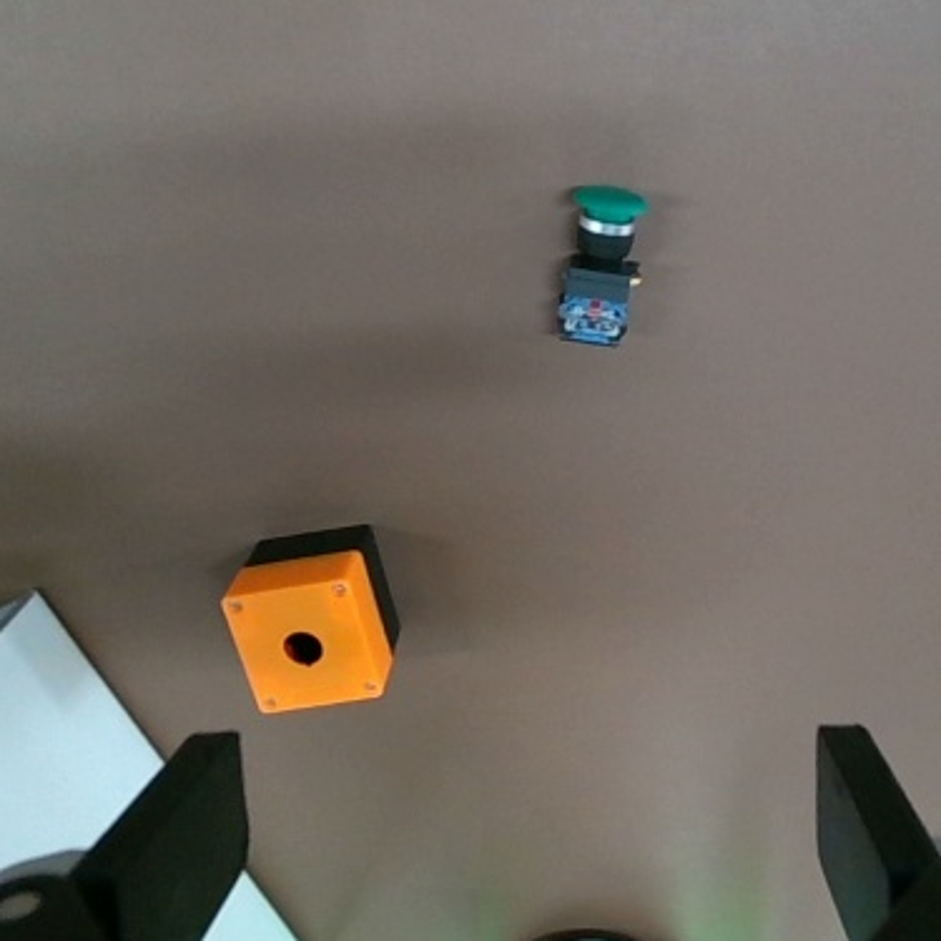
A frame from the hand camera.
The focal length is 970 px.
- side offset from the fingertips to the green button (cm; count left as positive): -2.0
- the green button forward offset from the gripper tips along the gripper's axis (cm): 34.2
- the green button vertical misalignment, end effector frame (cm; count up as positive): 11.5
